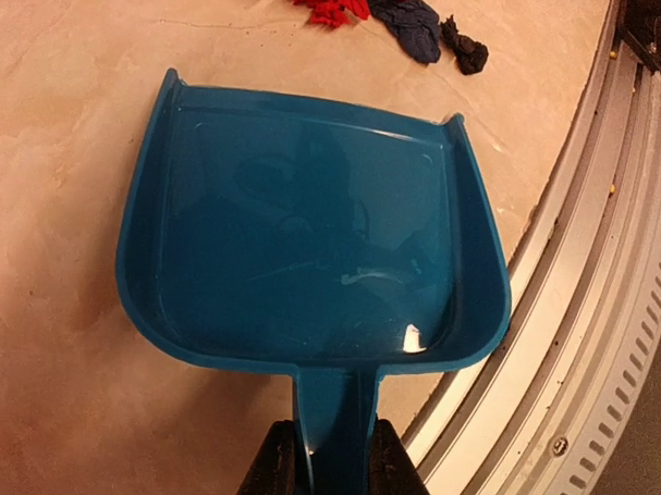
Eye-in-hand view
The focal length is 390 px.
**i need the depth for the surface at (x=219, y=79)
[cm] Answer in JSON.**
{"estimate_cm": 15.0}

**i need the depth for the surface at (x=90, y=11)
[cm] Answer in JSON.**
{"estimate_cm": 14.3}

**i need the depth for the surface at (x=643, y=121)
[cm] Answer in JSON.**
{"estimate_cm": 20.2}

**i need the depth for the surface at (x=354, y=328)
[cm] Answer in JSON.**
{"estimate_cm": 11.8}

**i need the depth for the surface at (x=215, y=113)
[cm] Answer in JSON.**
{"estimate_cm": 13.5}

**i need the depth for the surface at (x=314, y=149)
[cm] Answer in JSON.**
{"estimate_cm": 13.8}

